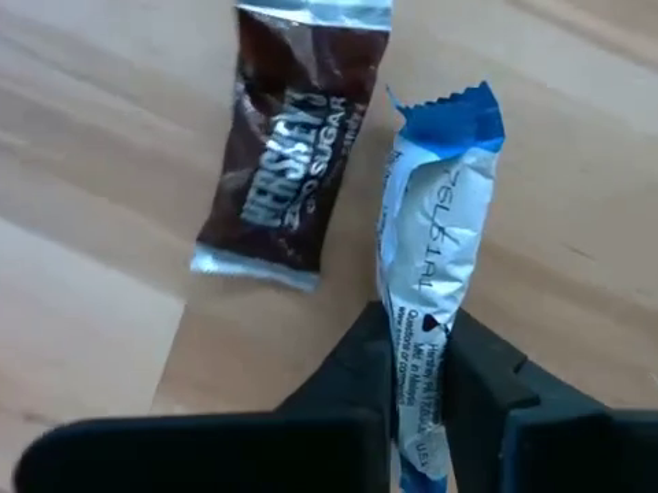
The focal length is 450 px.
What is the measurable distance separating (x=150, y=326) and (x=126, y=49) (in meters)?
0.073

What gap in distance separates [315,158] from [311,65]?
2.0 centimetres

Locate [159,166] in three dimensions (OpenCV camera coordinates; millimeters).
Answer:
(-43, -21, 120)

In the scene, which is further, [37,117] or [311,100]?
[37,117]

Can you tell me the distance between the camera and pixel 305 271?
116 mm

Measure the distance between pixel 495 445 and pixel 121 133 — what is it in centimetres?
11.2

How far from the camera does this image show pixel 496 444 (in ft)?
0.195

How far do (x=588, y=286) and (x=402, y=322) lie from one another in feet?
0.187

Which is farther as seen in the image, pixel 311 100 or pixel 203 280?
pixel 203 280

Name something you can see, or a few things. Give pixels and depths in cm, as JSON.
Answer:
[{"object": "dark brown candy", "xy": [292, 151], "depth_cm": 10.2}]

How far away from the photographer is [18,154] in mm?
126

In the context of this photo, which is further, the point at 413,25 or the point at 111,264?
the point at 111,264

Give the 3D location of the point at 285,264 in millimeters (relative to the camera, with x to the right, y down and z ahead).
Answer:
(-11, 5, 116)

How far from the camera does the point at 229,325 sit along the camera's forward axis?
12.7cm

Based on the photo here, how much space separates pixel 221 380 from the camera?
0.431 feet

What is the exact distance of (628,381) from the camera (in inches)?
4.29

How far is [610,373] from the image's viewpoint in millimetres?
109

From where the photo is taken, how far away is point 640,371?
108mm
